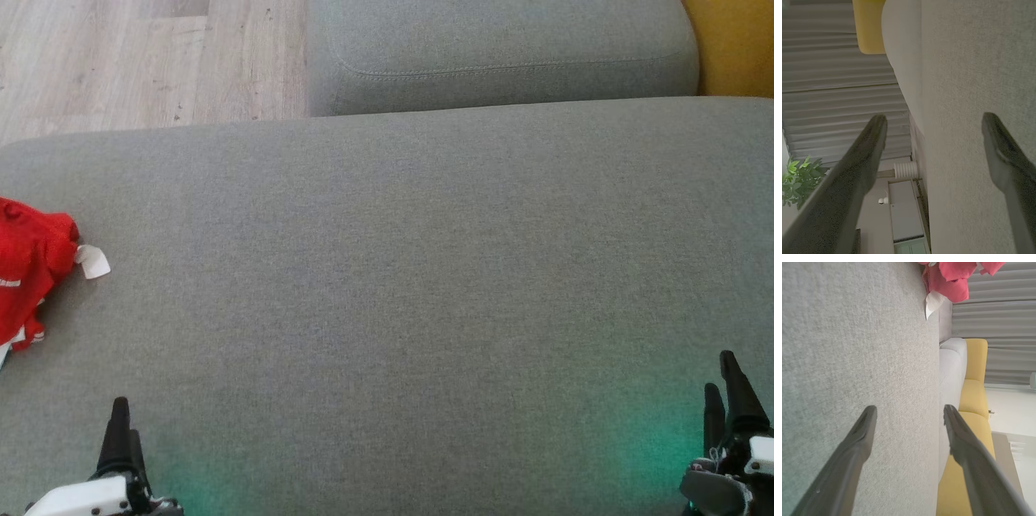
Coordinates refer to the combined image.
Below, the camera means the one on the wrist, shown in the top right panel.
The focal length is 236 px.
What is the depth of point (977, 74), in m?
0.180
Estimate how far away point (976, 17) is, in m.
0.174
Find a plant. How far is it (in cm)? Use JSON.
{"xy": [799, 181], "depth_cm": 312.8}
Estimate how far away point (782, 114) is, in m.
3.701
